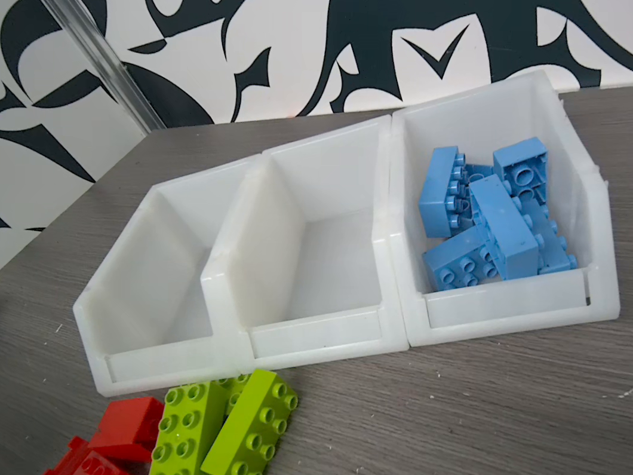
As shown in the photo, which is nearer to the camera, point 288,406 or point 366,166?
point 288,406

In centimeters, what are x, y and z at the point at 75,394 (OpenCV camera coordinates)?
(-20.8, 13.3, 39.4)

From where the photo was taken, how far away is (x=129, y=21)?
74.9 centimetres

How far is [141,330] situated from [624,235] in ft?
1.27

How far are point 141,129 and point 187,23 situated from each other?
270 mm

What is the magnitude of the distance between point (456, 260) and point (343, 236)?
137mm

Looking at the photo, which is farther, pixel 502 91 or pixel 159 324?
pixel 159 324

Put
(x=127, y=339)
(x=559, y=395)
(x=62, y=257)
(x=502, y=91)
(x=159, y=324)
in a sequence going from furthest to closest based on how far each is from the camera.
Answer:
(x=62, y=257)
(x=159, y=324)
(x=127, y=339)
(x=502, y=91)
(x=559, y=395)

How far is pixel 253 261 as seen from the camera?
309 mm

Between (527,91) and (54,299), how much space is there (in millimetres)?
552

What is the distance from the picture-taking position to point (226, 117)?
0.78 metres

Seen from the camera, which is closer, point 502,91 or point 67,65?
point 502,91

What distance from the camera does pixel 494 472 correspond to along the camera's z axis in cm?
19.1

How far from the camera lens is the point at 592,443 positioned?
17.8cm

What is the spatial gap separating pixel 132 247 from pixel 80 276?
21.6 cm

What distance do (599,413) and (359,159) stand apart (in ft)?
0.84

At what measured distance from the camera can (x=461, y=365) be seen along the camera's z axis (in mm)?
240

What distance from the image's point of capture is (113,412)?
0.31 metres

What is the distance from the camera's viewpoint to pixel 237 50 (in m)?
0.67

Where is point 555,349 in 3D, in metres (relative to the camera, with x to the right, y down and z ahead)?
(0.146, 0.065, 0.219)

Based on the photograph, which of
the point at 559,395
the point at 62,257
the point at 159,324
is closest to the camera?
the point at 559,395

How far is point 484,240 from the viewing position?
0.25 m

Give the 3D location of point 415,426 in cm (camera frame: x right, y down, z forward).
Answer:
(6.0, 10.8, 22.8)
